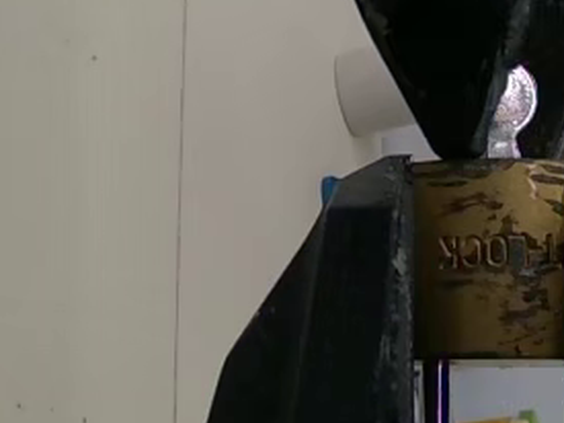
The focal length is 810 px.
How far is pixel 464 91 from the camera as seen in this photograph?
93 mm

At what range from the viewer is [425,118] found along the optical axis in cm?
9.7

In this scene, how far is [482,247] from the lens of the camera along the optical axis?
0.299ft

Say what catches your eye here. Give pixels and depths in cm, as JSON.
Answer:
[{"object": "brass padlock", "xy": [499, 276], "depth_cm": 9.1}]

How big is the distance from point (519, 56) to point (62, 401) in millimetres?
235

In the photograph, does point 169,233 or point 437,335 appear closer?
point 437,335

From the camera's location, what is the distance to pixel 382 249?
0.247ft

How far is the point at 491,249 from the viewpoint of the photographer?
9.1 cm

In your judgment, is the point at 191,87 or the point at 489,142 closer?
the point at 489,142

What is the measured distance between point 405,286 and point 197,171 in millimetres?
327

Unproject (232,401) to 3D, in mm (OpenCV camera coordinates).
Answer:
(-4, 15, 69)

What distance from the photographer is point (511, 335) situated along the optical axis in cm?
9.1

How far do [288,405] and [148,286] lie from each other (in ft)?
0.97

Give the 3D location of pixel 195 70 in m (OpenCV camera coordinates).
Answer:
(-0.042, -0.070, 0.408)

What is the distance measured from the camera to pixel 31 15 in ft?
1.02

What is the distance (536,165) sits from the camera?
91mm
